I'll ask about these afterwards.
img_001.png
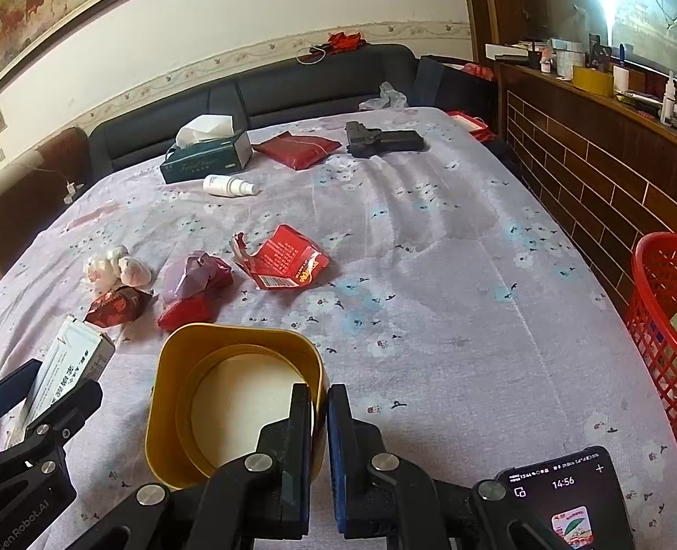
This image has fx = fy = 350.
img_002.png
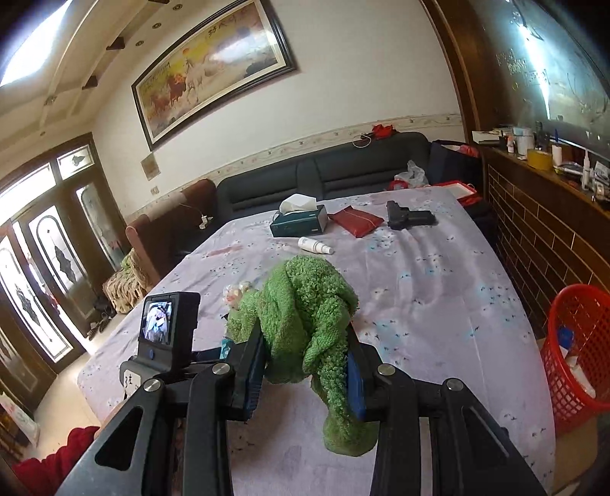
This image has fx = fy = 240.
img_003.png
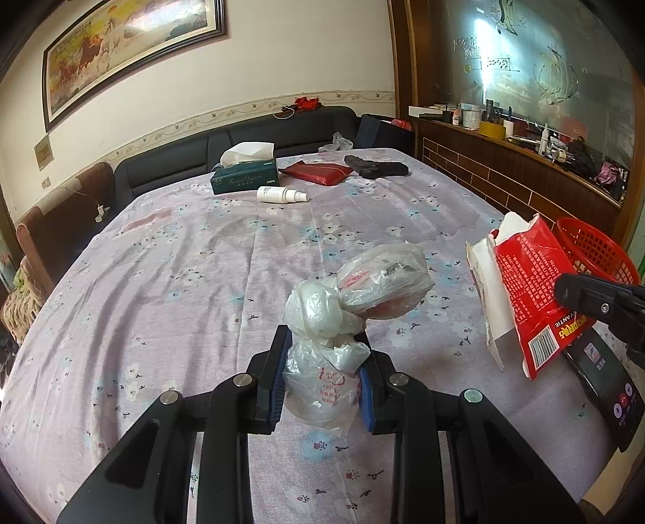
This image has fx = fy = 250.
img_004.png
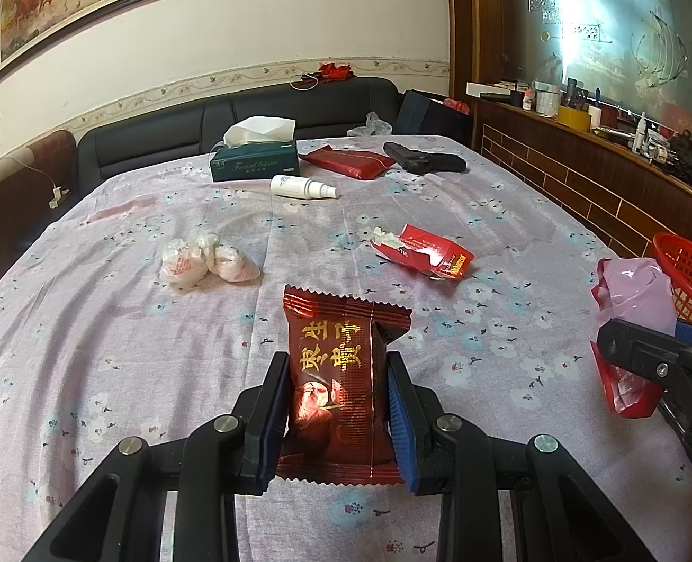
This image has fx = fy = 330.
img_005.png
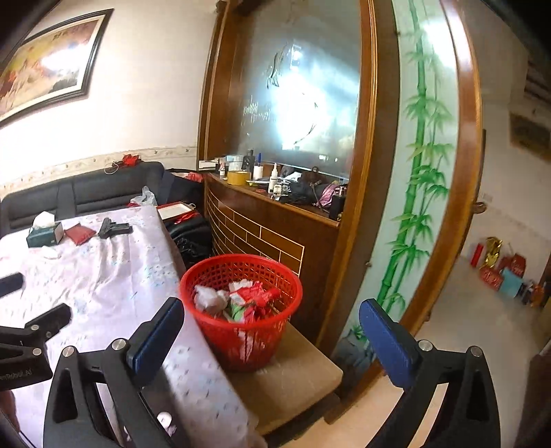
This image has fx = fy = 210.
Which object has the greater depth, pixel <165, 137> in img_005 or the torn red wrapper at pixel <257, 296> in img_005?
I'd go with pixel <165, 137> in img_005.
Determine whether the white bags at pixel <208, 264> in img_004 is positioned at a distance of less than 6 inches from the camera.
no
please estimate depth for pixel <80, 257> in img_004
Approximately 13.0 inches.
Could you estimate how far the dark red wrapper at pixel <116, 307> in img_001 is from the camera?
Approximately 9.6 inches.
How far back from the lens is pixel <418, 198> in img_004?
Around 16.8 inches.
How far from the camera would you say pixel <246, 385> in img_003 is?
Roughly 2.9 inches.
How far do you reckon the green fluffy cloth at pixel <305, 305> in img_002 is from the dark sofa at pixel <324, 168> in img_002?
They're about 63.2 inches apart.
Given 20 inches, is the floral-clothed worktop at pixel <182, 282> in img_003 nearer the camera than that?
yes
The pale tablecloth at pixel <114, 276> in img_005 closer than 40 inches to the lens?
yes
